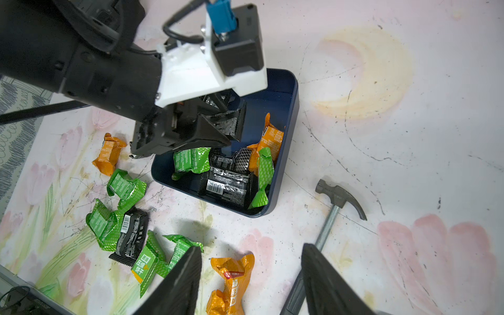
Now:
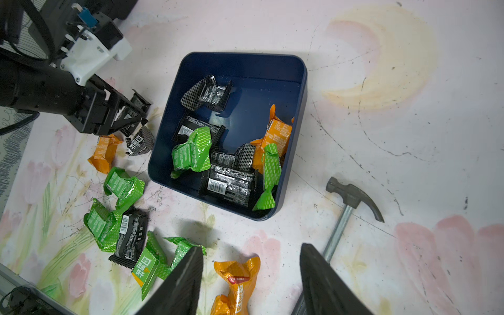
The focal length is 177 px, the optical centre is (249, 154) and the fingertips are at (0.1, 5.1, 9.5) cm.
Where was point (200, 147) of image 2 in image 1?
[200, 151]
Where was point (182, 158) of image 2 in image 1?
[183, 160]
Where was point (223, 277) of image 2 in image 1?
[219, 273]
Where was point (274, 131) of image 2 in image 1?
[268, 136]
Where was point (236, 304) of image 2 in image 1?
[230, 297]
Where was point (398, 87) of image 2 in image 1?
[380, 99]
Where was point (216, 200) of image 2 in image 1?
[214, 200]
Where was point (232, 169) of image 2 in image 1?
[229, 171]
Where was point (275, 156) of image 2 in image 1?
[268, 159]
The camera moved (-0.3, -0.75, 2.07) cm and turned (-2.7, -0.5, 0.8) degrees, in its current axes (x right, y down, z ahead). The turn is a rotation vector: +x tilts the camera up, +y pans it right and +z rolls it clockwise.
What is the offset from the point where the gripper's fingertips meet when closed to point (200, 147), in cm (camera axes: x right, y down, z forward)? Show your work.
Match in image 1: (200, 151)
Lens distortion: small
Corrected for the turn = (200, 151) rotated by (2.7, 0.5, -0.8) degrees = (201, 143)
Parallax in y = 143 - 147 = -4 px, too small to triangulate
Depth by eye: about 25.5 cm
Right of the camera = (x - centre x) * depth / focal length = (200 - 249) * 25.5 / 177 = -7.1 cm
Down from the camera = (y - centre y) * depth / focal length = (147 - 154) * 25.5 / 177 = -1.0 cm
Offset = (right, down, depth) - fingertips = (-7.1, -1.0, 25.5) - (0.1, 5.1, 9.5) = (-7.2, -6.1, 16.0) cm
If I closed now, would that point be between the fingertips? no
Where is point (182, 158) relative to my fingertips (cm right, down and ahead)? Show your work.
Match in image 1: (183, 160)
Lens distortion: small
Corrected for the turn = (183, 160) rotated by (2.7, 0.5, -0.8) degrees = (185, 153)
Parallax in y = 153 - 158 = -5 px, too small to triangulate
Depth by eye: about 26.7 cm
Right of the camera = (x - centre x) * depth / focal length = (182 - 249) * 26.7 / 177 = -10.1 cm
Down from the camera = (y - centre y) * depth / focal length = (158 - 154) * 26.7 / 177 = 0.6 cm
Offset = (right, down, depth) - fingertips = (-10.1, 0.6, 26.7) - (0.1, 5.1, 9.5) = (-10.2, -4.5, 17.2) cm
If I closed now, would that point be between the fingertips? no
